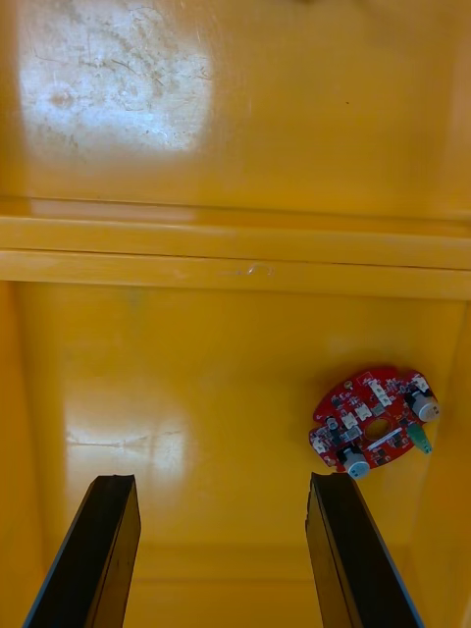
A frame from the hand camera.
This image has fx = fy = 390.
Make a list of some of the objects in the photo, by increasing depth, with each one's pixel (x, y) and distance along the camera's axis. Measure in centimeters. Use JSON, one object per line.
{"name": "yellow plastic bin", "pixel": [214, 216], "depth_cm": 21.7}
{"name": "red circuit board", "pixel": [370, 411], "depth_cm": 26.5}

